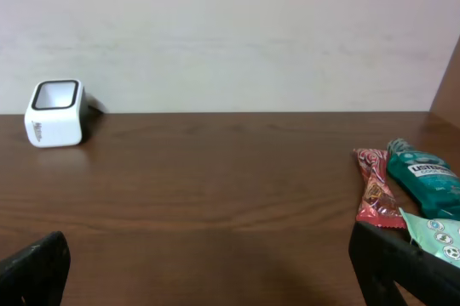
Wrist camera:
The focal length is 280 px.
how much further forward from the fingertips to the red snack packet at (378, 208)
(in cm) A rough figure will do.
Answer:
20 cm in the pointing direction.
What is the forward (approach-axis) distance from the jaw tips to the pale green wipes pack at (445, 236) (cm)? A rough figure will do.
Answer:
14 cm from the fingertips.
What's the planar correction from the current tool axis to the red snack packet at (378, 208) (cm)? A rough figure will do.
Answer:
In gripper coordinates, pointing the fingers straight at the red snack packet at (378, 208) calls for a shift of 21 cm to the right and 12 cm down.
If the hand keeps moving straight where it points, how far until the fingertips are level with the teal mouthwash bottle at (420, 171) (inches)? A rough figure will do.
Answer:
10 in.
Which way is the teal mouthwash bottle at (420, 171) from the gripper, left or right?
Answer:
Right!
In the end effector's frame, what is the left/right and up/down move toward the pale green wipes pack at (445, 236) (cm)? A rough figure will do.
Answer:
It's 24 cm to the right and 12 cm down in the gripper's frame.
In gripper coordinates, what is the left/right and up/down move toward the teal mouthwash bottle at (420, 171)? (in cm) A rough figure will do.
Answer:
The sideways and vertical offset from the gripper's axis to the teal mouthwash bottle at (420, 171) is 29 cm to the right and 10 cm down.
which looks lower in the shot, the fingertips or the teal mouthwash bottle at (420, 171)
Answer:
The fingertips are lower in the shot.
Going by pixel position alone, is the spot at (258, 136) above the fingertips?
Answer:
Yes.
